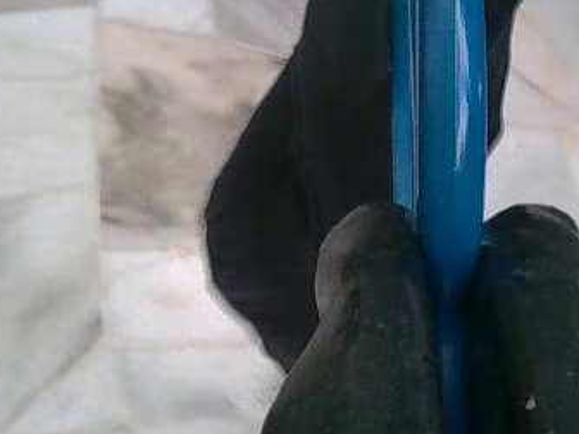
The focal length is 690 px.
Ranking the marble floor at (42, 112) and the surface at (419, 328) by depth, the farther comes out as the marble floor at (42, 112).
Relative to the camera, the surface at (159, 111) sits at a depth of 37.5 inches.
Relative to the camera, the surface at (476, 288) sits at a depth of 3.2 inches.
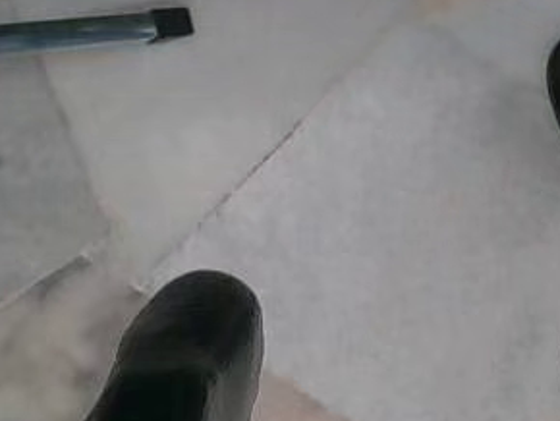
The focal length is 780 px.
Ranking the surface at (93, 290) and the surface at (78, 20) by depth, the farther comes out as the surface at (93, 290).
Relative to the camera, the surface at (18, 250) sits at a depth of 27.3 inches.
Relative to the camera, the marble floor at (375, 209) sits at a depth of 24.1 inches.
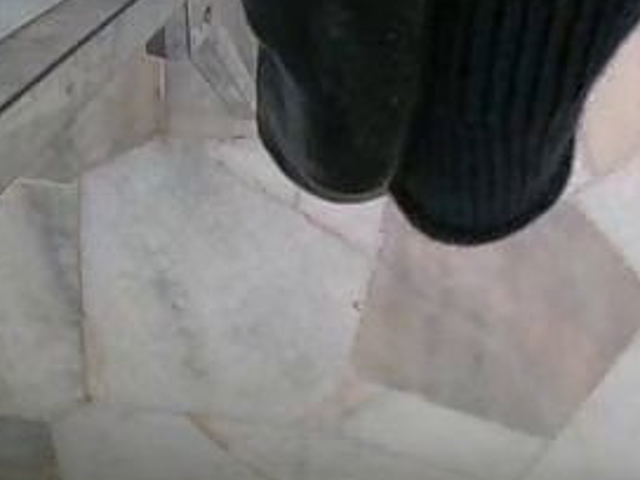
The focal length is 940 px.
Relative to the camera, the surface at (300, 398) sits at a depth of 36.3 inches.
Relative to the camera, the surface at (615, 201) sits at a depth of 31.1 inches.
